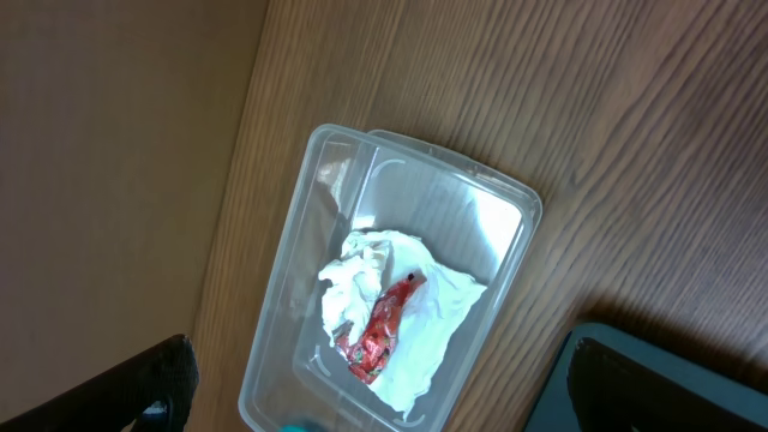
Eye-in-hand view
**the depth at the red wrapper seen at (366,354)? Roughly is fine.**
409 mm

**which way to nudge the arm for the red wrapper seen at (366,354), left or right**
left

